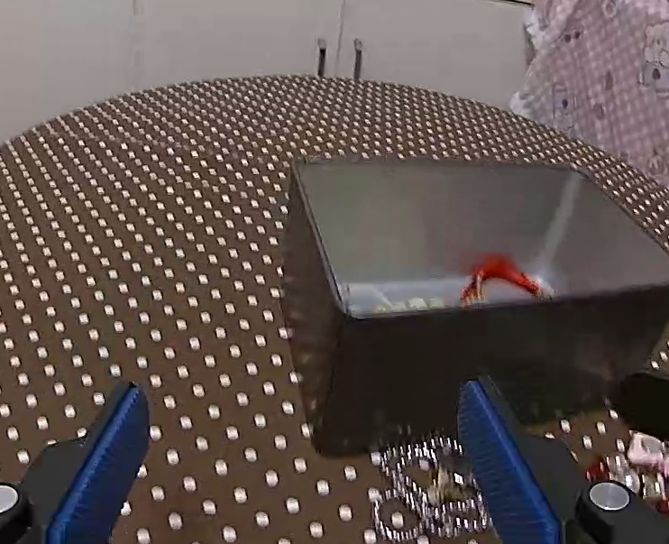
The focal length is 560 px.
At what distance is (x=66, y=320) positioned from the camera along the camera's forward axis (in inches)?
8.53

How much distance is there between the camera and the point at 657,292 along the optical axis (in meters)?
0.175

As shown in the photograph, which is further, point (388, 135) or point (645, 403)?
point (388, 135)

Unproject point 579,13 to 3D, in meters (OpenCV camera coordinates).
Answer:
(0.499, -0.508, 0.955)

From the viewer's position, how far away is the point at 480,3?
3.185 feet

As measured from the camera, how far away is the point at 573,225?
0.255m

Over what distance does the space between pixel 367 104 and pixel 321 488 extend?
36.4 cm

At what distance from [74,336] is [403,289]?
0.149m

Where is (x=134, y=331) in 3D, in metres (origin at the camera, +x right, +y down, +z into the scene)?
(-0.082, 0.025, 0.219)

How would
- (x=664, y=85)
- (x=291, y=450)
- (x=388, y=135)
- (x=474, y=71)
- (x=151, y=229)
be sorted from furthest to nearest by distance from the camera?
(x=474, y=71) → (x=664, y=85) → (x=388, y=135) → (x=151, y=229) → (x=291, y=450)

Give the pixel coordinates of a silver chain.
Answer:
[422,490]

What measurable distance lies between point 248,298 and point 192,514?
0.110 meters

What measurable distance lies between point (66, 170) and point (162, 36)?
678 millimetres

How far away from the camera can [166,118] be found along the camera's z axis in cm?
39.7

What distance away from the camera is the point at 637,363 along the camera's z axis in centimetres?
20.1

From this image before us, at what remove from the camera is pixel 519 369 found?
0.178m

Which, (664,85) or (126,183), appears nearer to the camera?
(126,183)

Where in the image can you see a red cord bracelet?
(503, 272)

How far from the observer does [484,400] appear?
108mm
